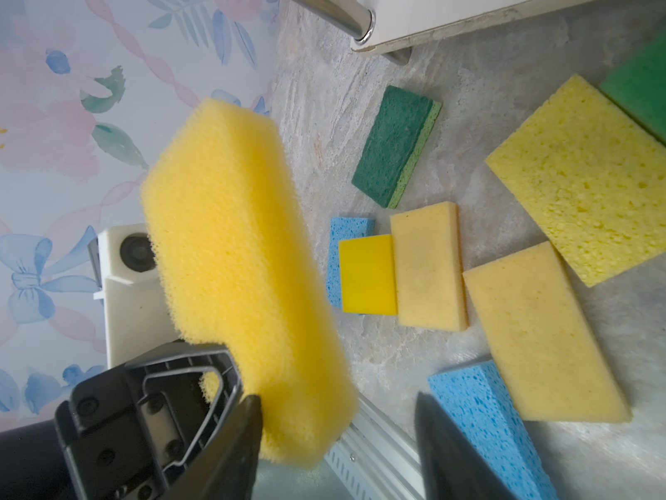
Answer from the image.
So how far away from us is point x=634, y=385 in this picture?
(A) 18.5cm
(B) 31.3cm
A

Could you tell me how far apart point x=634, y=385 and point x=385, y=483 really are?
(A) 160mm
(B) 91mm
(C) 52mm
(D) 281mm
D

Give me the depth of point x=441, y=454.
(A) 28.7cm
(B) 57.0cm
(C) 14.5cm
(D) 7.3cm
D

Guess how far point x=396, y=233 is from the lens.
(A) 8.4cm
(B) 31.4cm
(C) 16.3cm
B

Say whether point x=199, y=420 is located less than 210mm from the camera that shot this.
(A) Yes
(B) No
A

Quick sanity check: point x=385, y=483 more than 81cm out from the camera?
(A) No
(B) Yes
A

